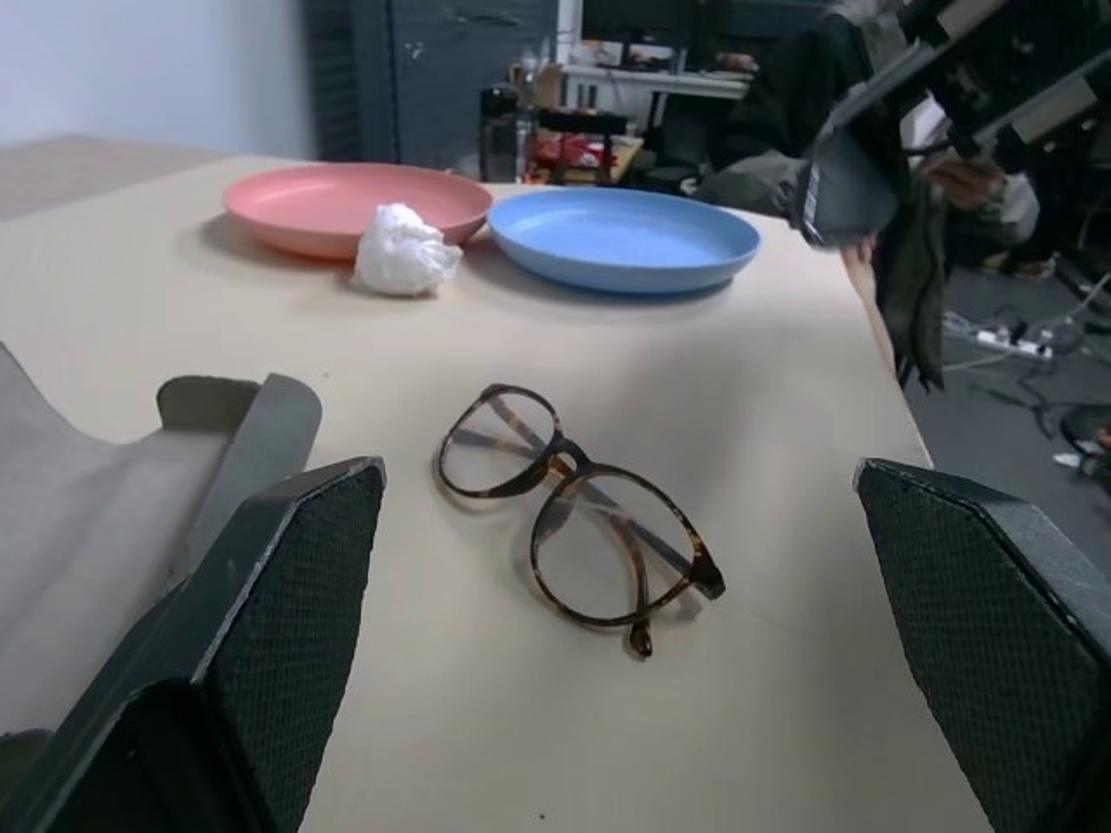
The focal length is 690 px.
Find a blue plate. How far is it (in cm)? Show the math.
Location: (592, 238)
Opposite edges: (494, 233), (757, 250)
Size in the image = √((757 - 494)² + (250 - 233)²) = 264 px
Real size ≈ 19.0 cm
Distance from the camera = focal length · real size / size in the image = 690 · 19.0 / 264 = 49.7 cm
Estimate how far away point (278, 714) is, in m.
0.067
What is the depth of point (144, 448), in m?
0.259
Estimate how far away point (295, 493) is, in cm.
7.8
